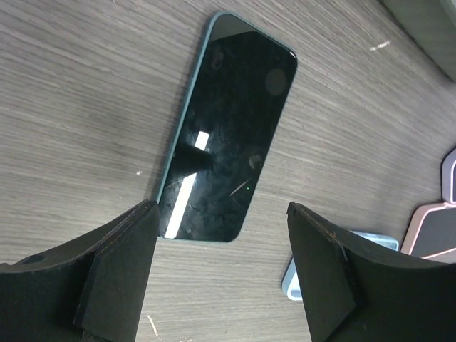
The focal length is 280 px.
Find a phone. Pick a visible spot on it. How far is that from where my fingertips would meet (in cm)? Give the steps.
Where the fingertips would meet: pixel (222, 206), depth ≈ 14.9 cm
Phone: pixel (244, 73), depth ≈ 17.7 cm
Ahead = object depth − fingertip depth = 17.7 − 14.9 = 2.8 cm
Right of the fingertips ≈ 1.3 cm
Down from the fingertips ≈ -8.1 cm
Distance = √(ahead² + right² + down²) = √(2.8² + 1.3² + (-8.1)²) = 8.7 cm
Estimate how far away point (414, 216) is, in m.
0.337
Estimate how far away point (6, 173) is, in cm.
14.2
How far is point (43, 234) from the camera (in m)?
0.159
